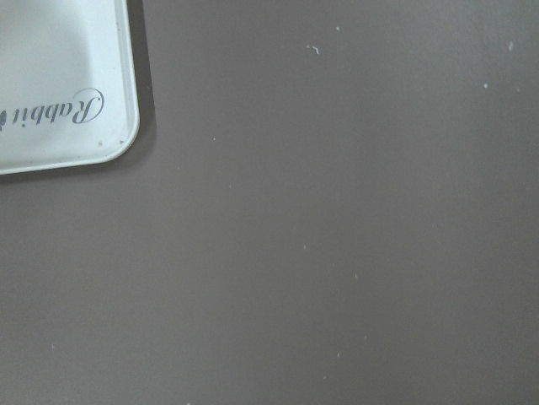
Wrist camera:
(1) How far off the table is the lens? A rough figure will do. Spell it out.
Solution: twelve inches
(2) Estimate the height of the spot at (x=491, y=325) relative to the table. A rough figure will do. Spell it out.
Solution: zero inches
